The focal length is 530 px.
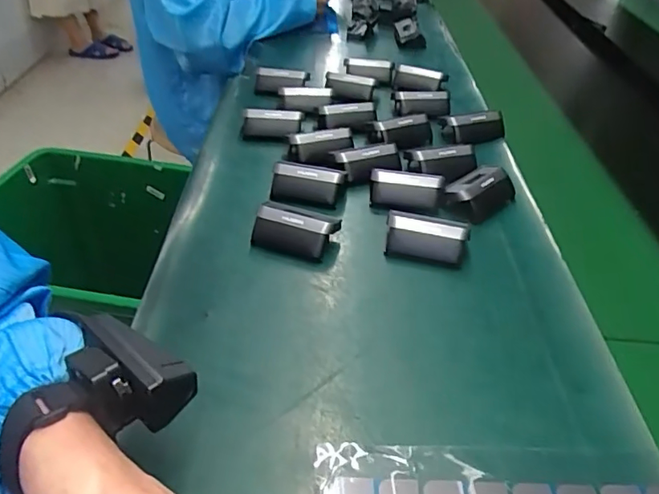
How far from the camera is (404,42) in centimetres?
93.4

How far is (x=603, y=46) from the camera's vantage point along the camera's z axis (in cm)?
117.2

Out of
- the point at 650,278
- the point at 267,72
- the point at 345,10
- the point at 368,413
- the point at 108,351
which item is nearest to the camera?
the point at 108,351

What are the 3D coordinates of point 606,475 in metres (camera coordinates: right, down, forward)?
(0.168, 0.139, 0.320)

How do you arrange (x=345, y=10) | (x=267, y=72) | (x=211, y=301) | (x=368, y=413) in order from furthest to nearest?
(x=345, y=10), (x=267, y=72), (x=211, y=301), (x=368, y=413)

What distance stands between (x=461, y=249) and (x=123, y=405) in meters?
0.30

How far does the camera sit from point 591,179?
0.67 metres

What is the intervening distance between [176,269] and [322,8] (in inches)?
29.65

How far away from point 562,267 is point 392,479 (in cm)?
25.5

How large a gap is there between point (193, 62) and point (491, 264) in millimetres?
648

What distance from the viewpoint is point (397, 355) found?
0.39 metres

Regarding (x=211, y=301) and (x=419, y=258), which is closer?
(x=211, y=301)

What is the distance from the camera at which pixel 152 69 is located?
1.04 meters

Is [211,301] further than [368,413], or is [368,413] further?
[211,301]

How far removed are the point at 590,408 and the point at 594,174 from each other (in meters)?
0.41

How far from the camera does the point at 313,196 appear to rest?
51.9cm

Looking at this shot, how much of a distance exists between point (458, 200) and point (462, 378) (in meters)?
0.19

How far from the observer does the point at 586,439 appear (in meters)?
0.34

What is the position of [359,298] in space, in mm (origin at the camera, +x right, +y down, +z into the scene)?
(24, 42, 429)

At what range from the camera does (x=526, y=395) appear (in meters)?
0.36

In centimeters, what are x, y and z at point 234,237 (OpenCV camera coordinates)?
(-8.6, -0.8, 47.7)

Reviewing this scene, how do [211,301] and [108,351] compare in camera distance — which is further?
[211,301]

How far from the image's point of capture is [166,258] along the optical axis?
1.469ft
